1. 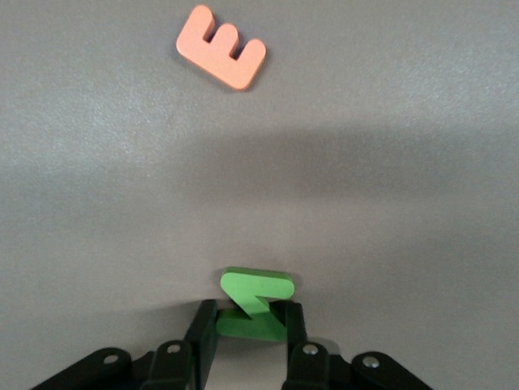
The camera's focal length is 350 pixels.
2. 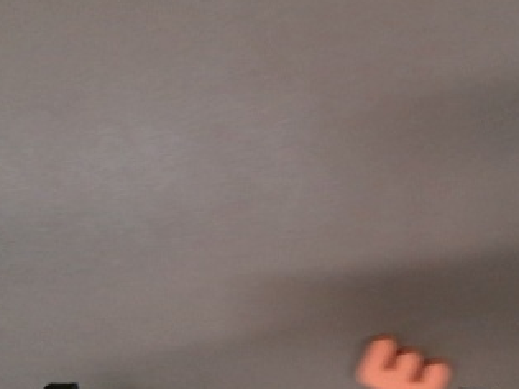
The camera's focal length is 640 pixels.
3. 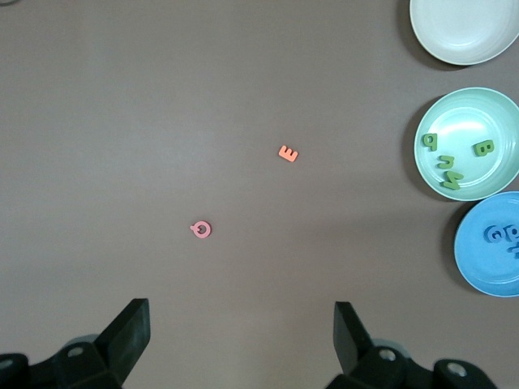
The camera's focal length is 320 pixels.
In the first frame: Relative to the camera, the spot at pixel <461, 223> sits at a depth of 6 inches.
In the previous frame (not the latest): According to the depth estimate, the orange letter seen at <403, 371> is 10 inches from the camera.
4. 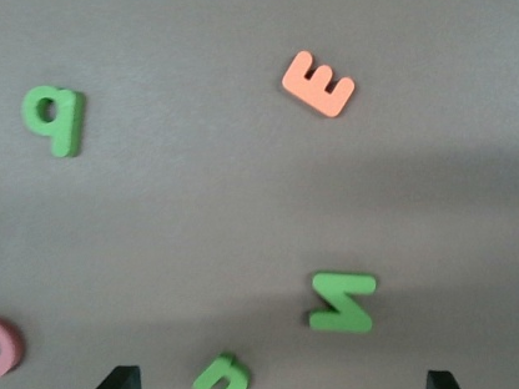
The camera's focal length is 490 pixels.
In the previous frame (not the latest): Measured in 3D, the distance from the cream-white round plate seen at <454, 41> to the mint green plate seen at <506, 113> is 6 inches.
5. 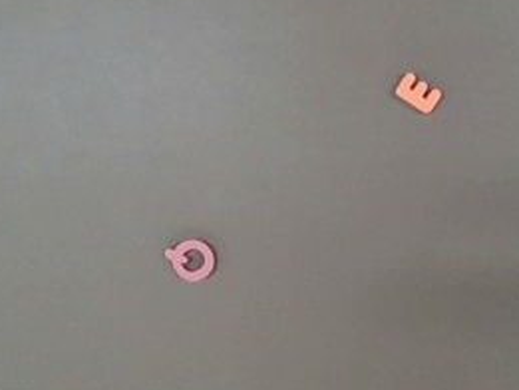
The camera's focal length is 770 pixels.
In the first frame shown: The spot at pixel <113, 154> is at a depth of 6 inches.
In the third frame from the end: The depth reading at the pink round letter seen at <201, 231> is 24 inches.
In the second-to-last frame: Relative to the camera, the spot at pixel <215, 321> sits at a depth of 10 inches.
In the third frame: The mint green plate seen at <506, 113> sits 22 inches from the camera.
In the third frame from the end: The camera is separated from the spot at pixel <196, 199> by 24 inches.
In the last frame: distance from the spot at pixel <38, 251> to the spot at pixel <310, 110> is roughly 10 inches
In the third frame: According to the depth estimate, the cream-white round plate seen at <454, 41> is 22 inches from the camera.
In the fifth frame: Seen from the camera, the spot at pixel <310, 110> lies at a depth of 23 inches.
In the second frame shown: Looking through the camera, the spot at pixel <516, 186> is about 10 inches away.
